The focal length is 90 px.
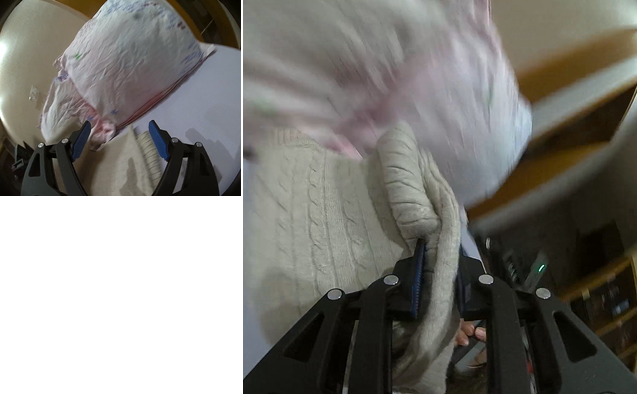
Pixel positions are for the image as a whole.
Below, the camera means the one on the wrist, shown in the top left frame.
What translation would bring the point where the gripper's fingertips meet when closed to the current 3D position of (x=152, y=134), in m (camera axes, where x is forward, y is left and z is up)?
(-0.032, -0.036, -0.005)

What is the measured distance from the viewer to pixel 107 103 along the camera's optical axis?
0.263m

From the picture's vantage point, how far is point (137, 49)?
18.4 cm

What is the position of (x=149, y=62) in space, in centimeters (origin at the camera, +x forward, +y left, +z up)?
(19.3, -6.5, 8.1)

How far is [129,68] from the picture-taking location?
0.693ft

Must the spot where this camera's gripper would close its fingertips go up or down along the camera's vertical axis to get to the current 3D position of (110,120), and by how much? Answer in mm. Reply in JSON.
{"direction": "down", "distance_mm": 37}

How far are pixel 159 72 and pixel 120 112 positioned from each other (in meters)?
0.154

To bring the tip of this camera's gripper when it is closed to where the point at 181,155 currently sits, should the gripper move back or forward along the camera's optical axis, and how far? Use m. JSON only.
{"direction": "back", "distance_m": 0.079}

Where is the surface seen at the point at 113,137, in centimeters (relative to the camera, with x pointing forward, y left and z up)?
(29.6, 2.6, -13.2)

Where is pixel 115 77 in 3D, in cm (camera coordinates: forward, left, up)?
(23.1, 1.3, 5.3)

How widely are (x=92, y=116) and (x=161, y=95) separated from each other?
240 mm

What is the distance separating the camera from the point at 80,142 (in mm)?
80

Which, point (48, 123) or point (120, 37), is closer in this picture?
point (120, 37)

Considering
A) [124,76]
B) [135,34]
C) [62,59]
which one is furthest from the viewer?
[62,59]

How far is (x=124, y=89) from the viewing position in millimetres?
239

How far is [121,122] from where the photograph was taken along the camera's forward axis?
0.290 meters

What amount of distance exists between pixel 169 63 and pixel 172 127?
5.62 inches

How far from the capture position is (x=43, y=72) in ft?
1.266

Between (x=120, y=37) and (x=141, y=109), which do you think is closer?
(x=120, y=37)

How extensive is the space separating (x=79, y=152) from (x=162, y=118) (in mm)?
183

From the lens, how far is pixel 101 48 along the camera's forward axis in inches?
8.21

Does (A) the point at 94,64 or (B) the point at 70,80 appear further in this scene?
(B) the point at 70,80

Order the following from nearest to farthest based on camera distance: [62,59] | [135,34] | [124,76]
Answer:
[135,34], [124,76], [62,59]

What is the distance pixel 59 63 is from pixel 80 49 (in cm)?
16.4

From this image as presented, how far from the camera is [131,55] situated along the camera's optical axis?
19.5 cm

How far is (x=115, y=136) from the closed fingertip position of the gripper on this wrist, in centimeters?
19.1

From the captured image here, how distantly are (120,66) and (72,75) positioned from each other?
176 mm
